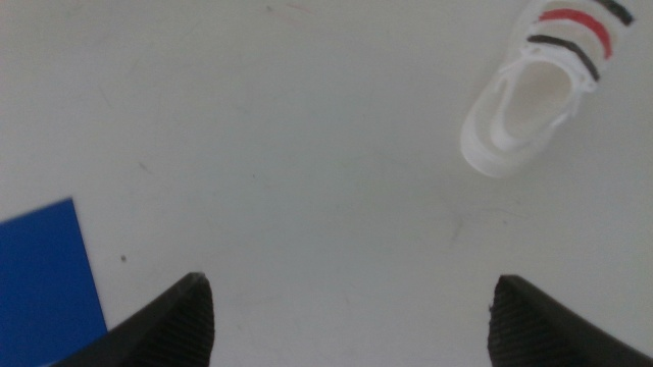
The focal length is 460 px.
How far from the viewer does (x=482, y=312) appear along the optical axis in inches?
10.36

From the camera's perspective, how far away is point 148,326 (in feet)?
0.281

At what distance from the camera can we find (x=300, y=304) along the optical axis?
0.279 m

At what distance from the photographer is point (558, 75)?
227 millimetres

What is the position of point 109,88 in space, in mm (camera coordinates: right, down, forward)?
(-143, -66, 315)

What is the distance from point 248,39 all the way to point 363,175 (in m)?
0.118

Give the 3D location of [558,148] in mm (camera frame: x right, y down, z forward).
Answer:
(137, -22, 266)

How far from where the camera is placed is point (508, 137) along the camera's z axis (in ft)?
0.778

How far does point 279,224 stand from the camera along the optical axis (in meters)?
0.287

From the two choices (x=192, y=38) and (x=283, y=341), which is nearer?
(x=283, y=341)

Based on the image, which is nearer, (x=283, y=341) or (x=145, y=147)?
(x=283, y=341)

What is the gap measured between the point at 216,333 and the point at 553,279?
200mm

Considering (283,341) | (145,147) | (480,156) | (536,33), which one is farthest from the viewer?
(145,147)

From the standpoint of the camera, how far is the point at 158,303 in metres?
0.096

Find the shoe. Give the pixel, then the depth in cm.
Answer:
(539,84), 22.6 cm

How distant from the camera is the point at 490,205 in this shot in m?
0.268

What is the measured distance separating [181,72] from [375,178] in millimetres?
148

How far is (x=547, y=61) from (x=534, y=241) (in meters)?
0.101
